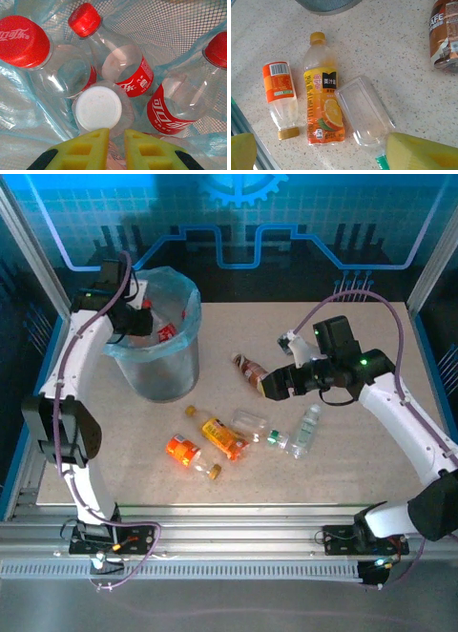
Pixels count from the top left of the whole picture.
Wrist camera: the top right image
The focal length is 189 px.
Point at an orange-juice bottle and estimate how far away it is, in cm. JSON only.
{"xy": [322, 99], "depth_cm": 30.4}
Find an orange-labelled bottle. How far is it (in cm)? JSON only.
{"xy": [279, 94], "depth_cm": 35.3}
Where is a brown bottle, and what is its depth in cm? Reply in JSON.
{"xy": [451, 27], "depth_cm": 24.2}
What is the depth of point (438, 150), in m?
0.071
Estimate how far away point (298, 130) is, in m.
0.354
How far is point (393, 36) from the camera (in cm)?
33.3
